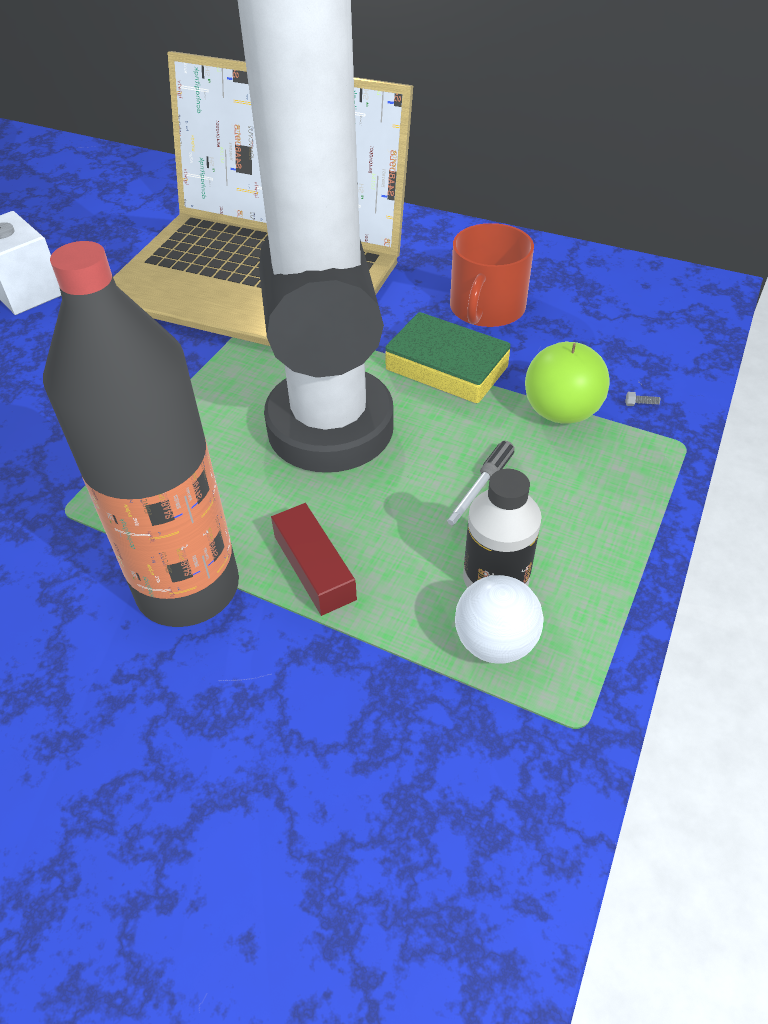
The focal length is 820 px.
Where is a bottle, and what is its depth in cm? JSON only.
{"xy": [138, 443], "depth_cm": 51.6}
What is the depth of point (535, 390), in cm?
78.4
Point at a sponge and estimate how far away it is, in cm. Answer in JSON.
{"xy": [447, 356], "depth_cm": 84.1}
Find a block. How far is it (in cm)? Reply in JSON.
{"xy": [314, 559], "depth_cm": 67.3}
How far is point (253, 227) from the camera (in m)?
1.049
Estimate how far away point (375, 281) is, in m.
0.965
